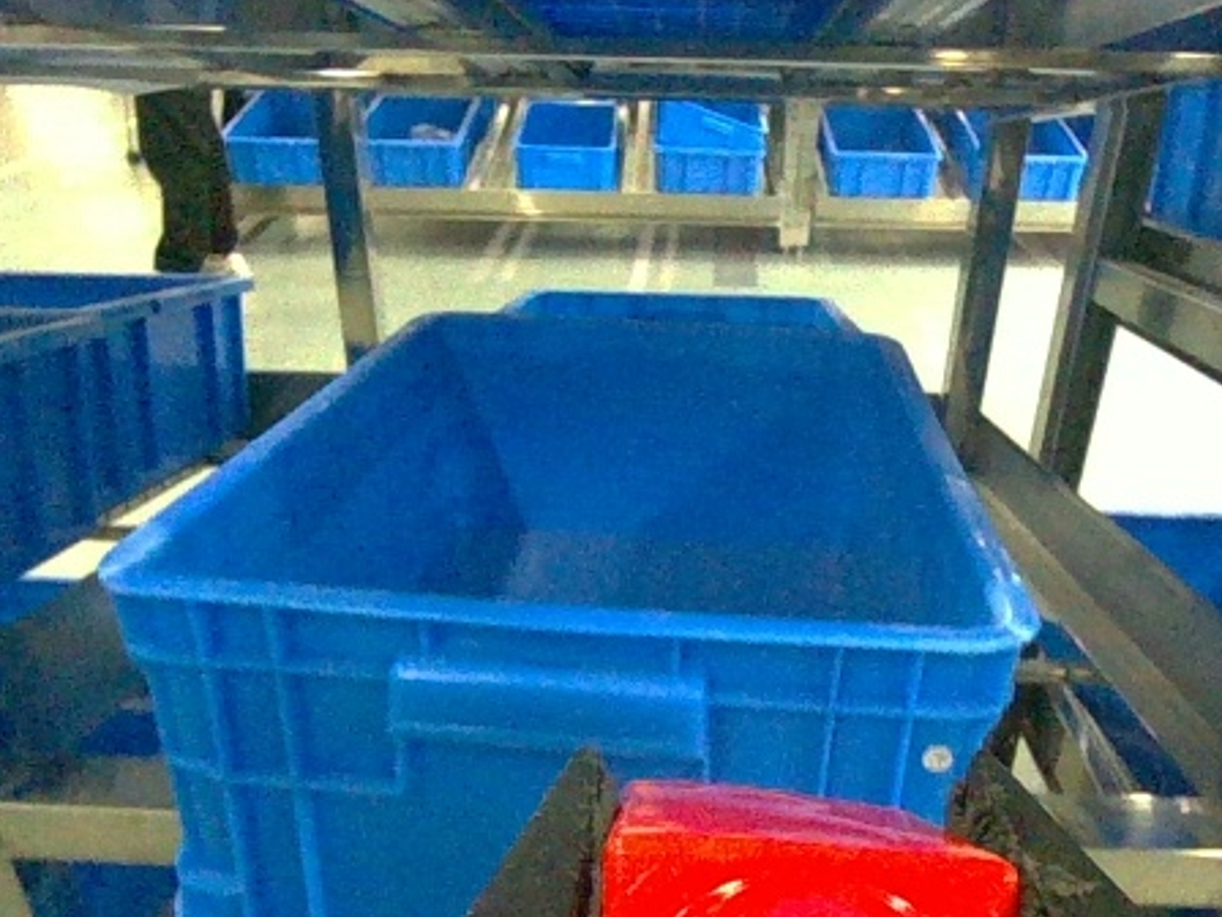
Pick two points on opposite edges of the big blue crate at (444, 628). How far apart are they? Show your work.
Actual size ≈ 33.3 cm
Endpoints: (156, 702), (973, 494)
Apparent size = √((973 − 156)² + (702 − 494)²) = 843 px
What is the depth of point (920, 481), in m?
0.534
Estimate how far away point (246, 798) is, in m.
0.393
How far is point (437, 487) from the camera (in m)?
0.738
